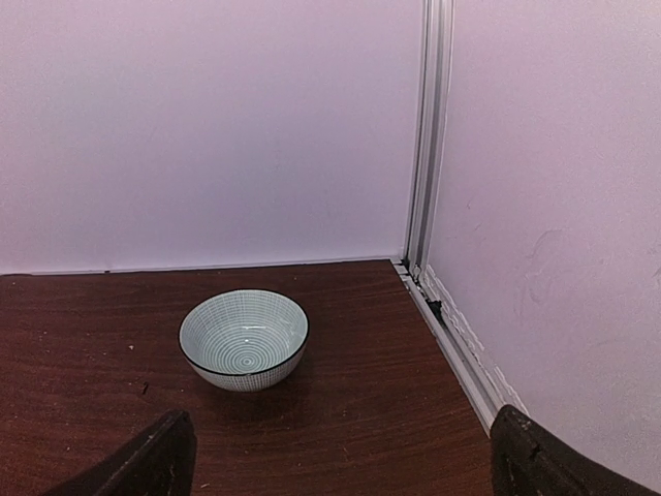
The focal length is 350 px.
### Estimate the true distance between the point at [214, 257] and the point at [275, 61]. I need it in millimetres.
290 millimetres

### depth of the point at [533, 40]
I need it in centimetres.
24.5 centimetres

